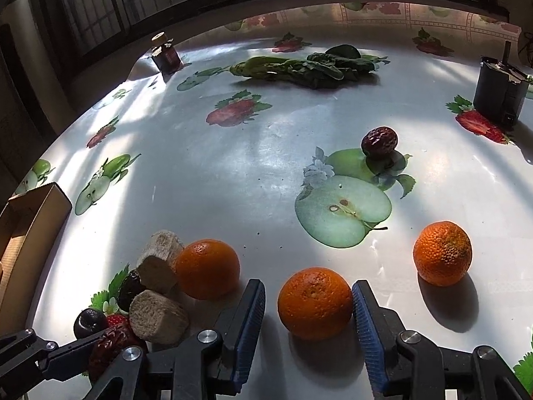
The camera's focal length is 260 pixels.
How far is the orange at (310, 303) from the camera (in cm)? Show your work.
True size ≈ 3.2 cm
Edges: (277, 303), (352, 303)
Apparent size = 352 − 277 = 75 px
Depth = focal length × true size / apparent size = 260 × 3.2 / 75 = 11.1 cm
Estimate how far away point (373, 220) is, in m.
0.154
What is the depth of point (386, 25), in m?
0.376
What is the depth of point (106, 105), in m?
0.407
